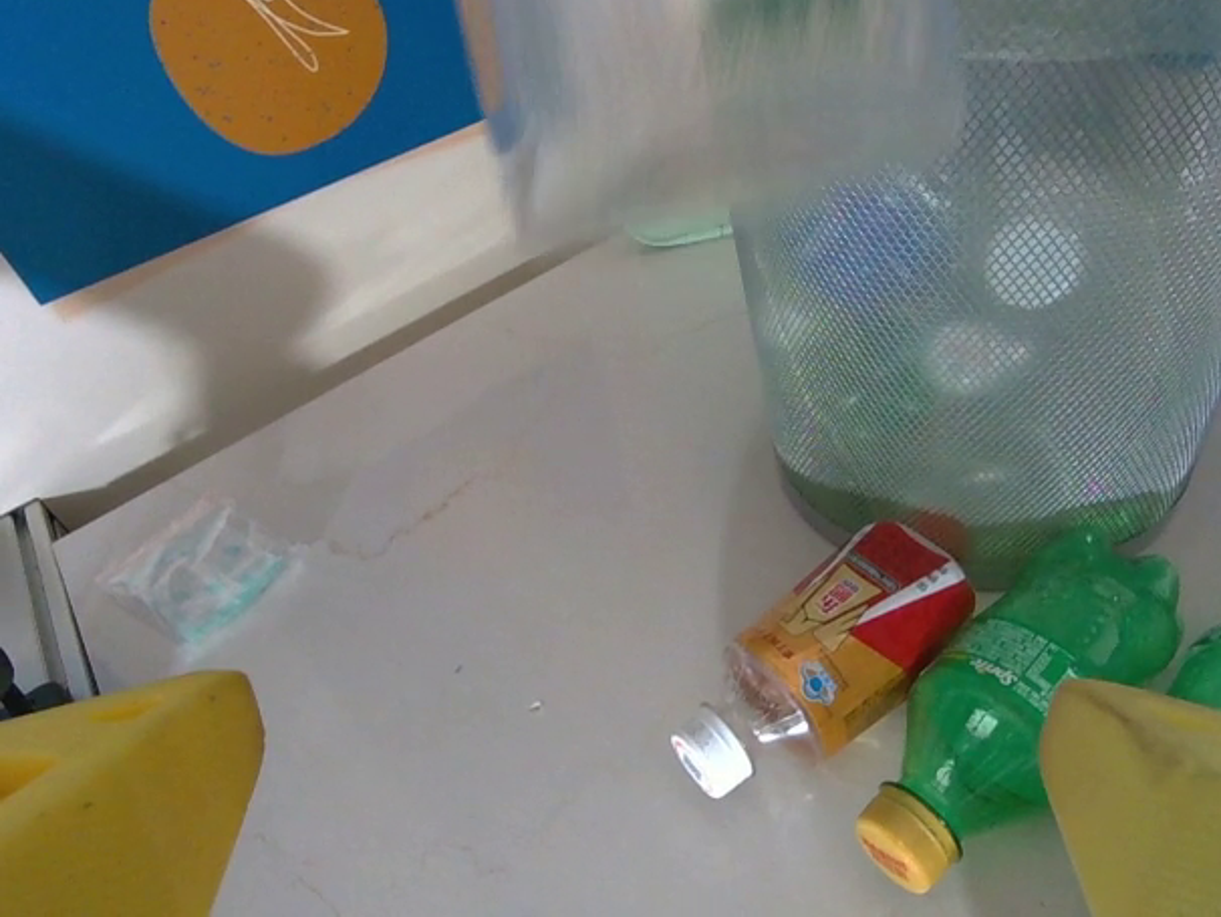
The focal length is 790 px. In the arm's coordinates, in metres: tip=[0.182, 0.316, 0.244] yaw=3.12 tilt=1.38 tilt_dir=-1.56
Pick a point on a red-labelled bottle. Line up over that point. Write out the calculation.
Red-labelled bottle: at (857, 635)
Where the gripper would land: below the image
Error right in the image ~ 0.051 m
Error up in the image ~ 0.139 m
Image right, in the arm's axes = (cos(yaw), sin(yaw)) = (cos(3.12), sin(3.12)) = (-1.000, 0.022)
Image up, in the arm's axes = (-sin(yaw), cos(yaw)) = (-0.022, -1.000)
Move = error right * image right + error up * image up = 0.051 * (-1.000, 0.022) + 0.139 * (-0.022, -1.000) = (-0.054, -0.138) m
Target = tip + move = (0.182, 0.316) + (-0.054, -0.138) = (0.128, 0.178) m
Length of the move = sqrt((-0.054)**2 + (-0.138)**2) = 0.148 m
Lined up before moving (within 0.02 m)? 0.148 >= 0.02, so no
